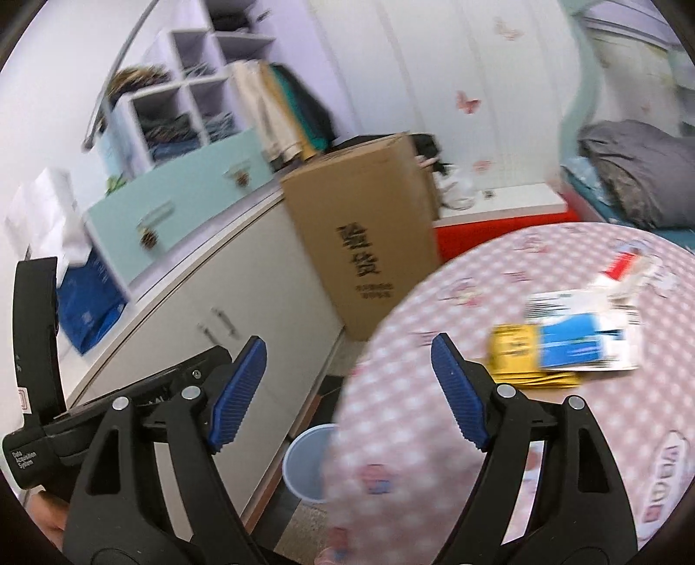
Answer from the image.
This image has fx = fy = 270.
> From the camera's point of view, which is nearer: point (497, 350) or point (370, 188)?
Point (497, 350)
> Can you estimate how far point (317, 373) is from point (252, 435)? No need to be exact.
412mm
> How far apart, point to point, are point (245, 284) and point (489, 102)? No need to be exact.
1379mm
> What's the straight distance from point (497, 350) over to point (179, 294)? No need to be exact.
680mm
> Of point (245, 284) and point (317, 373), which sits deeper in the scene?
Point (317, 373)
